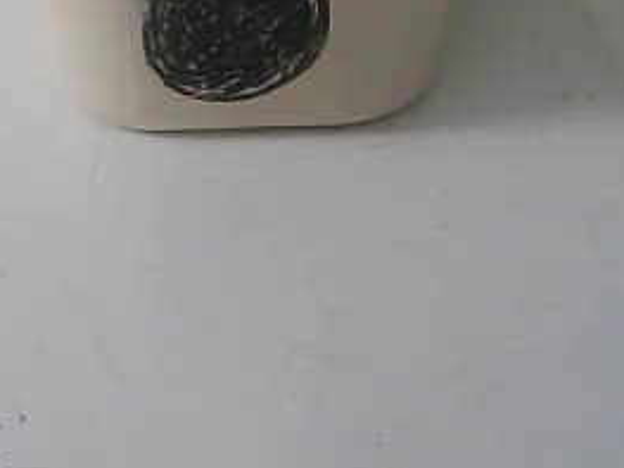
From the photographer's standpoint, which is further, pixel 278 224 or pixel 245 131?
pixel 245 131

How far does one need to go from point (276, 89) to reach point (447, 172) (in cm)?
7.0

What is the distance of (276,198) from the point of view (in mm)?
425

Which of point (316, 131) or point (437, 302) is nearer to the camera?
point (437, 302)

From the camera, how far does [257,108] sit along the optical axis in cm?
44.3

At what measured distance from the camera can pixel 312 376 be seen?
0.353m

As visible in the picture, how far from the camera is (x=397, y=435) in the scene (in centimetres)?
33.6

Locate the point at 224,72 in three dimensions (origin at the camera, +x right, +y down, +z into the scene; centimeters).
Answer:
(-3.2, -6.0, 42.9)

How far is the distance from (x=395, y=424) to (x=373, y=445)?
1.1cm

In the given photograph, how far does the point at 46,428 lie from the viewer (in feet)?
1.091

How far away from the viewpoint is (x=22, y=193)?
42.4 cm

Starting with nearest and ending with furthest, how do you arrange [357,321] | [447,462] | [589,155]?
[447,462] → [357,321] → [589,155]

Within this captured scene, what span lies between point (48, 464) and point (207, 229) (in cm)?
11.6

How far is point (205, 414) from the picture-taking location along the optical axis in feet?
1.113

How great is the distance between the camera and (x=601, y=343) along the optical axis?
1.216ft

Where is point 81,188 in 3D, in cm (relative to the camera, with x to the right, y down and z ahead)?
(-8.5, -1.7, 42.7)

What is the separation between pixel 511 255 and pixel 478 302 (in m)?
0.029

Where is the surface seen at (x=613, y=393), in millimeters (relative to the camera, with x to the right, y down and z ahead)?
(87, 46, 353)

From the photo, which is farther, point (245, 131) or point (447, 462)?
point (245, 131)

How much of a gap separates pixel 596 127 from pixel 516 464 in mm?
181

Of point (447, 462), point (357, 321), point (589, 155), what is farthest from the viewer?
point (589, 155)

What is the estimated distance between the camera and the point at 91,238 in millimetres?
403

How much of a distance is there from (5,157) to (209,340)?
132 millimetres
